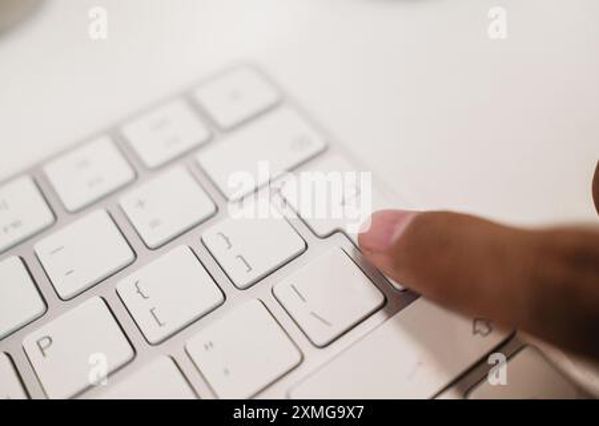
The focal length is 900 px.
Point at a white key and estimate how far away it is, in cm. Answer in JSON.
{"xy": [405, 357], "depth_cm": 15.6}
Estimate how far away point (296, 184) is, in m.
0.177
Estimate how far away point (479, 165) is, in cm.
17.8
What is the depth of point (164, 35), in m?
0.208
